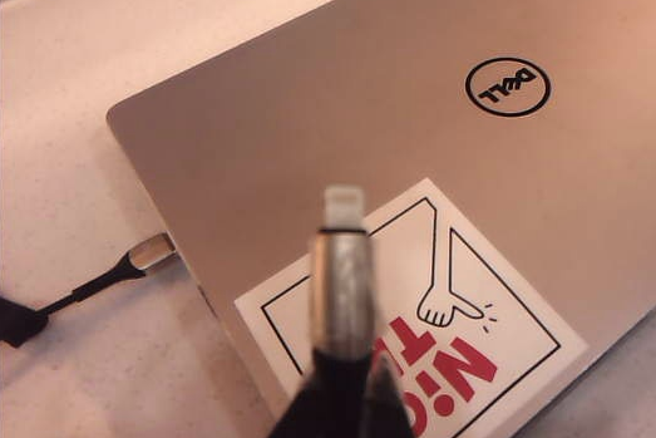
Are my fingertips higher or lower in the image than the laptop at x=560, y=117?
In the image, the fingertips appear lower than the laptop at x=560, y=117.

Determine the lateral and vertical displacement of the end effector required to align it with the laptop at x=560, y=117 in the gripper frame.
Move the gripper 3.0 inches to the right and 1.3 inches down.

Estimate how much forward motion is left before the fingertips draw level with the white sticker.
2.9 inches in the pointing direction.

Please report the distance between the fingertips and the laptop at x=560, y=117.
7.4 inches, roughly.

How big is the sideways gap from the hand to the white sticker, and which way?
About 1.3 inches to the right.

